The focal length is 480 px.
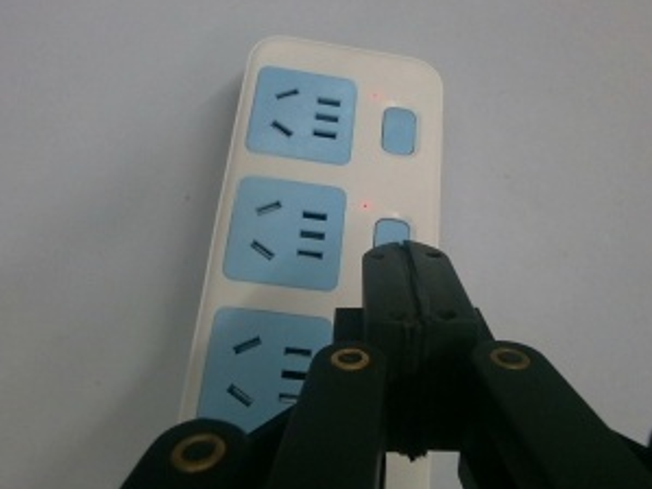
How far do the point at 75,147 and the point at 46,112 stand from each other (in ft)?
0.061

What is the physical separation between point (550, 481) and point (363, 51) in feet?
0.528

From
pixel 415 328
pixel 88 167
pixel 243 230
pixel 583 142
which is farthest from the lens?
pixel 583 142

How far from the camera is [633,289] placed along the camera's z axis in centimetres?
18.3

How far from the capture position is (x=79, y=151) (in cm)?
18.3

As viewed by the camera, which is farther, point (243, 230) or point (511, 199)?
point (511, 199)

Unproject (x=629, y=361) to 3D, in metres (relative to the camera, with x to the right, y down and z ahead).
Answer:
(0.118, 0.045, 0.174)

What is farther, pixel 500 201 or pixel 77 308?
pixel 500 201

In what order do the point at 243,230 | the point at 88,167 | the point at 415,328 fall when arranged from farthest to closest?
the point at 88,167 → the point at 243,230 → the point at 415,328

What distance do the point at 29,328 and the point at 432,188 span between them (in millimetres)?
143

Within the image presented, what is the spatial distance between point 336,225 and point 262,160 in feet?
0.105

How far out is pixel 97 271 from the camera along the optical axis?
170mm

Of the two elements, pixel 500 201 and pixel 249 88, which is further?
pixel 500 201

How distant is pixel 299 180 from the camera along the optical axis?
0.156 metres

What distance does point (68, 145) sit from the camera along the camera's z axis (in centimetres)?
18.3

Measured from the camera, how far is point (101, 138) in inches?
7.28

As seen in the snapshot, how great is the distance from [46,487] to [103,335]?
0.157 ft

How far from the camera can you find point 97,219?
175 millimetres

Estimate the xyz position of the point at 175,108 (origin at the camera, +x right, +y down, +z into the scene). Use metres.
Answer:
(-0.059, -0.054, 0.191)

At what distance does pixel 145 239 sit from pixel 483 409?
143 mm

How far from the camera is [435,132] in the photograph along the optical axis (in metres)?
0.167

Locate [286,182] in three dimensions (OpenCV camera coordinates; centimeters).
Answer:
(-1.2, -2.0, 15.4)

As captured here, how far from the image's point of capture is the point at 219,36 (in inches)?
7.98
